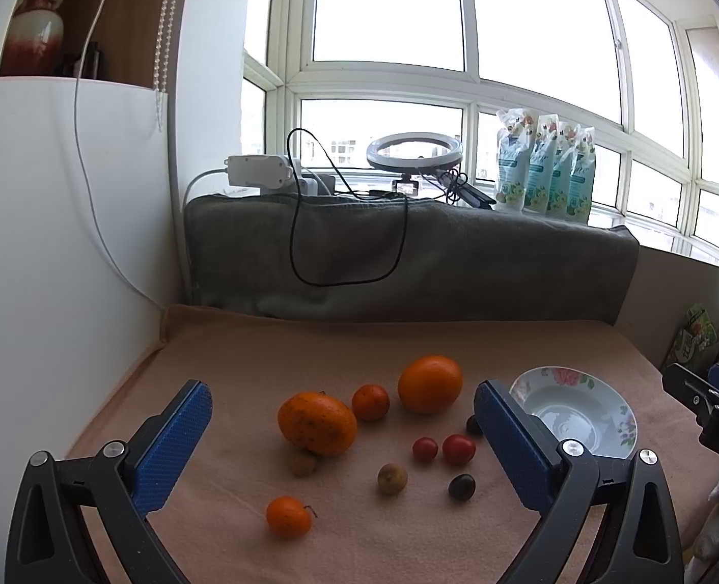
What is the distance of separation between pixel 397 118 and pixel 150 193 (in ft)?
3.281

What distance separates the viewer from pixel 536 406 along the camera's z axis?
1.044ft

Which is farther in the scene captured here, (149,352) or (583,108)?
(583,108)

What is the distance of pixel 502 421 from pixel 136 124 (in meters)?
0.476

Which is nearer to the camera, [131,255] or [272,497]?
[272,497]

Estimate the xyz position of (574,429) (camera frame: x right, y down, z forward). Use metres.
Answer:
(0.256, 0.161, 0.279)

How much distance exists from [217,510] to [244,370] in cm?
20.3

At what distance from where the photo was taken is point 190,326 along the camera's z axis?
17.06 inches

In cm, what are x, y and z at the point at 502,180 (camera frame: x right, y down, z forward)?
(31.2, -23.9, 59.7)

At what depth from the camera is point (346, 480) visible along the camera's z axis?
246mm

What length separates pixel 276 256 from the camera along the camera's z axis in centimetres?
44.8

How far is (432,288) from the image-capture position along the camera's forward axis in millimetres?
446

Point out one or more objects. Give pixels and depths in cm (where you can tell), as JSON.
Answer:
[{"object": "larger speckled orange fruit", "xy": [317, 424], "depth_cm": 24.9}, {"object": "small yellowish-brown fruit", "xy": [391, 478], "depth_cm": 22.7}, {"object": "dark grape", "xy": [462, 486], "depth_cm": 22.0}, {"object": "peach cloth-covered tabletop", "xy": [401, 564]}, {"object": "big round orange", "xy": [430, 384], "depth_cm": 31.0}, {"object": "small stemmed tangerine", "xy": [288, 516], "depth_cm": 18.2}]

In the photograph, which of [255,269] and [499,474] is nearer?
[499,474]

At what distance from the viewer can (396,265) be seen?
16.60 inches

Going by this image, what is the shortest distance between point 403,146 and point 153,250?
688 millimetres

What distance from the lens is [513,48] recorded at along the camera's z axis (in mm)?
895

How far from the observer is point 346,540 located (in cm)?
18.9
